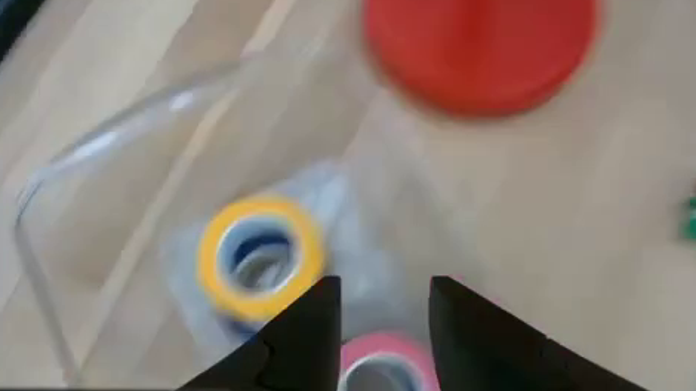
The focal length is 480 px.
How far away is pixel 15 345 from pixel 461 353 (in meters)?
0.300

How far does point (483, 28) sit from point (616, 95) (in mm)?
100

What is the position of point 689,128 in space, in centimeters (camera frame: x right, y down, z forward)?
(21.7, -4.3, 30.7)

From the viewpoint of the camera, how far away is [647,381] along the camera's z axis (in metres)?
0.269

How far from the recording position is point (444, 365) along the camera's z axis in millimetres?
92

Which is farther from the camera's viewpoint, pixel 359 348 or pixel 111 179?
pixel 111 179

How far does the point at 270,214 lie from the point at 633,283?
0.708ft

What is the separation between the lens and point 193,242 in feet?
0.961

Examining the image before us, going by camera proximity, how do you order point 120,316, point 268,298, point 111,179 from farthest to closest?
point 111,179 > point 120,316 > point 268,298

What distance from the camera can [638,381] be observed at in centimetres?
26.9

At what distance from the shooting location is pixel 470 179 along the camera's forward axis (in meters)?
0.301

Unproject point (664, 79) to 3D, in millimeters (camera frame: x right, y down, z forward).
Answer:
(206, -75, 316)

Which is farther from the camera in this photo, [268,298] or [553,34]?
[553,34]

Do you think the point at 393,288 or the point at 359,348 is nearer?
the point at 359,348

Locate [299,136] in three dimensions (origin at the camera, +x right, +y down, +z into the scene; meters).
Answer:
(-0.031, -0.037, 0.310)

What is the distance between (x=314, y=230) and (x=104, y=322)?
146 millimetres

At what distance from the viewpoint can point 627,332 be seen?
10.85 inches

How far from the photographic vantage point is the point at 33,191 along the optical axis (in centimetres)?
30.2

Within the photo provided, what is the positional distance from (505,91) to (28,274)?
311mm

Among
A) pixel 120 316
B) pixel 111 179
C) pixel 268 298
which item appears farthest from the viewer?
pixel 111 179

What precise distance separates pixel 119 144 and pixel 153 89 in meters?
0.043

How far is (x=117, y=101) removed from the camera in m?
0.318

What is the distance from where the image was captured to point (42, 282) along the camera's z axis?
28.7 centimetres
